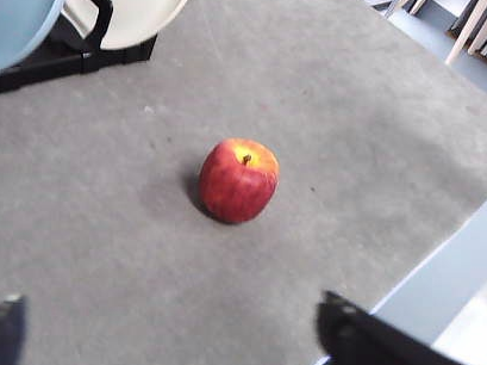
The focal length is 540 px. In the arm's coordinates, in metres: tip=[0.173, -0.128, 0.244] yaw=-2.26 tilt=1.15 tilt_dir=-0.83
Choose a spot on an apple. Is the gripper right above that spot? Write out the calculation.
Apple: pixel (241, 168)
Going straight down, the gripper lands: below the image
Offset right in the image ≈ 0.116 m
Offset up in the image ≈ 0.277 m
Image right, in the arm's axes = (cos(yaw), sin(yaw)) = (cos(-2.26), sin(-2.26)) = (-0.636, -0.772)
Image up, in the arm's axes = (-sin(yaw), cos(yaw)) = (0.772, -0.636)
Move = offset right * image right + offset up * image up = 0.116 * (-0.636, -0.772) + 0.277 * (0.772, -0.636) = (0.140, -0.266) m
New position = tip + move = (0.173, -0.128) + (0.140, -0.266) = (0.313, -0.394) m
Length of the move = sqrt(0.140^2 + (-0.266)^2) = 0.301 m
Lined up (within 0.02 m)? 0.301 >= 0.02, so no
